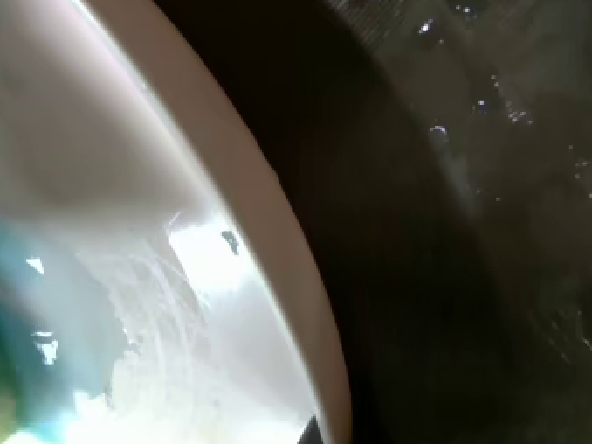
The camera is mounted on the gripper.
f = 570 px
1. Assess if the spot at (x=297, y=266) is at a larger distance from the camera than the spot at (x=4, y=90).
[1] No
[2] Yes
1
2. between the spot at (x=23, y=256) and the spot at (x=184, y=42) which is further from camera
[1] the spot at (x=184, y=42)
[2] the spot at (x=23, y=256)
2
3. Along the viewing direction, how far away is the spot at (x=72, y=28)?
[1] 13 centimetres
[2] 9 centimetres
2
